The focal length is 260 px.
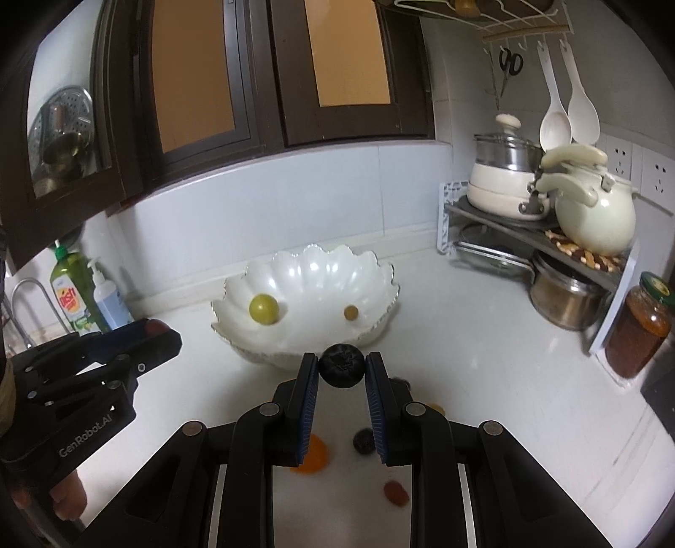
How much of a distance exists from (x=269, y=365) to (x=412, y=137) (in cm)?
56.8

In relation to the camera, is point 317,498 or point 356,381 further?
point 317,498

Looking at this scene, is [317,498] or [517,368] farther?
[517,368]

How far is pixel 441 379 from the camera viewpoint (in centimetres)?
29.3

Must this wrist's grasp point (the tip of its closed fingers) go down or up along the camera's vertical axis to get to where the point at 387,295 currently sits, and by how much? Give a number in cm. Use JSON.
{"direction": "up", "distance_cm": 2.8}

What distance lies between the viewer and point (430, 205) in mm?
557

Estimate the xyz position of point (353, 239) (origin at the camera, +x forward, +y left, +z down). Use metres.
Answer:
(0.551, -0.027, -0.107)

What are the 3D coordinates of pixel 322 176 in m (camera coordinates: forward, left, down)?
(0.467, 0.035, -0.218)

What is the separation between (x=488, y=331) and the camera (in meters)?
0.346

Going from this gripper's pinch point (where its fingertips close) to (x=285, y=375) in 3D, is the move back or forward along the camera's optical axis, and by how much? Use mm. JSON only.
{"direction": "forward", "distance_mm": 201}

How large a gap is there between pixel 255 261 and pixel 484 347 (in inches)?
16.23

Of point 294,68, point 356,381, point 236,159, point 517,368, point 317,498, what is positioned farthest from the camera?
point 236,159

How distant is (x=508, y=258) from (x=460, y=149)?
0.289m

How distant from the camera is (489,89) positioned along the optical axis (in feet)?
1.314

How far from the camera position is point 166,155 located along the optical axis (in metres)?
0.466

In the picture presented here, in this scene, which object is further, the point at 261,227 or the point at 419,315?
the point at 261,227

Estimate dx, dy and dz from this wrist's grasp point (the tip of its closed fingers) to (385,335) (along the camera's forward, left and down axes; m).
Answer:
(0.244, -0.064, 0.031)

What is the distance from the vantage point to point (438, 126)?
50.7cm

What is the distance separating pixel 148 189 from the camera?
416 millimetres

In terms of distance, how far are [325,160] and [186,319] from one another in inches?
16.49

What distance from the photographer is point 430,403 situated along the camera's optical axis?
25.2 cm

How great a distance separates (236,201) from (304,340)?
0.958ft

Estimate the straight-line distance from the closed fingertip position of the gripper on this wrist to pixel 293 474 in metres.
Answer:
0.179

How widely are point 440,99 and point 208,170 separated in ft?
1.774

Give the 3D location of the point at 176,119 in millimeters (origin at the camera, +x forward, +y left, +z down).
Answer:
(430, 396, -411)

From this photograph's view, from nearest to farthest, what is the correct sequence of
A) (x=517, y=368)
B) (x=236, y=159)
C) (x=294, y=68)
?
(x=517, y=368)
(x=294, y=68)
(x=236, y=159)

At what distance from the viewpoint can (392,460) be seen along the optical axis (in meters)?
0.064
